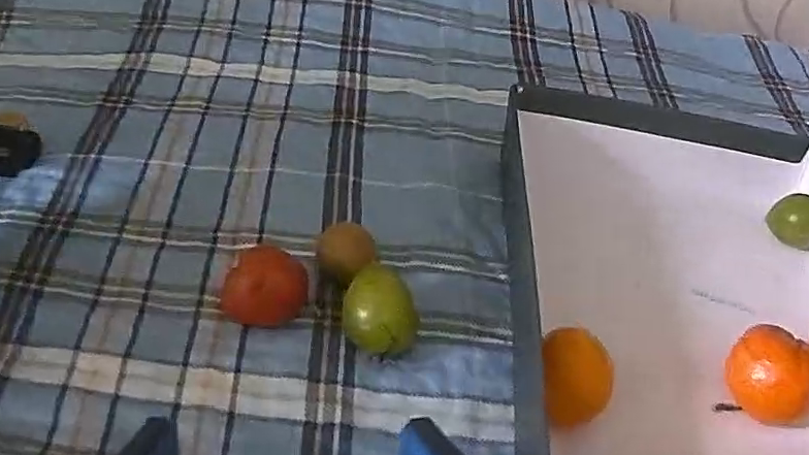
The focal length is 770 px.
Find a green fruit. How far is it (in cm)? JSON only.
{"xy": [378, 310], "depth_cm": 26.8}
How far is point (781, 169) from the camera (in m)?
0.337
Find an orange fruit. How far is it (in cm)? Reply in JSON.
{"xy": [773, 376], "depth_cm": 22.9}
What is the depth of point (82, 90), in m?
0.414
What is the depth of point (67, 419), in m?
0.254
